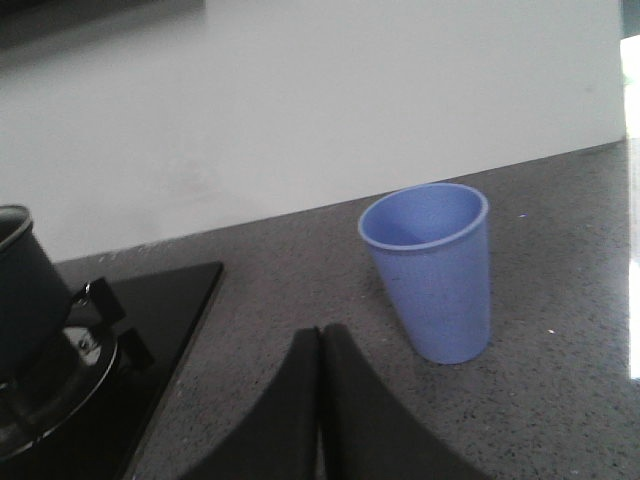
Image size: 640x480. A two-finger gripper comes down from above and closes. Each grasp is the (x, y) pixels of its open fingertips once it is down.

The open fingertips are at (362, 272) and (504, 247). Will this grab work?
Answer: Yes

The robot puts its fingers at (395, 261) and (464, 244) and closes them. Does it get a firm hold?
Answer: No

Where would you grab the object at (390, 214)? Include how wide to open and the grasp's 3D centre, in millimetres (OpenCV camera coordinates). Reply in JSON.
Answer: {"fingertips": [[362, 264], [499, 237]], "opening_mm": 90, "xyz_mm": [69, 14, 322]}

